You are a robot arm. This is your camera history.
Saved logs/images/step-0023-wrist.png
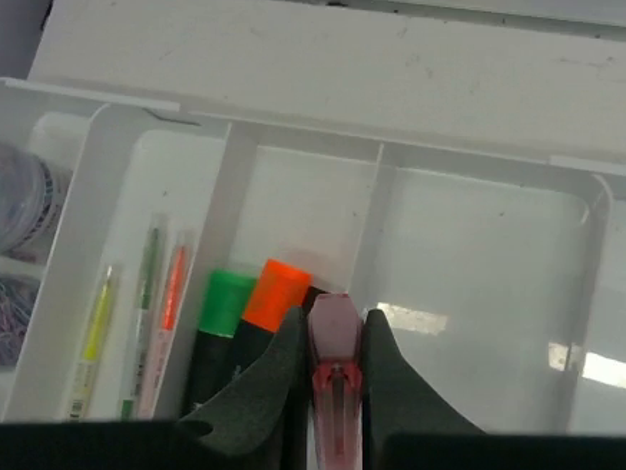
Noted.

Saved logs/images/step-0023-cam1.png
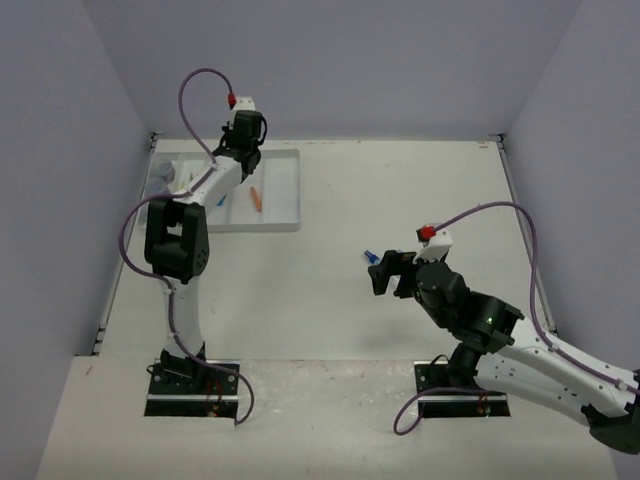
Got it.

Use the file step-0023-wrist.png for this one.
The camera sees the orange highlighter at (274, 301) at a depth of 0.27 meters.
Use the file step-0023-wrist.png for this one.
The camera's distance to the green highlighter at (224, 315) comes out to 0.28 meters.
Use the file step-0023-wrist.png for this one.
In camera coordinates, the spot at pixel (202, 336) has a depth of 0.29 meters.
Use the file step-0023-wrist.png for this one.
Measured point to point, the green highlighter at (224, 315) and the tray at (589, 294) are 0.17 meters apart.
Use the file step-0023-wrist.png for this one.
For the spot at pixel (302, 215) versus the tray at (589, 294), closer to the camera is the tray at (589, 294).
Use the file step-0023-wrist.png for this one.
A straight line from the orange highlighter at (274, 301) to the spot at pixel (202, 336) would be 0.05 meters long.
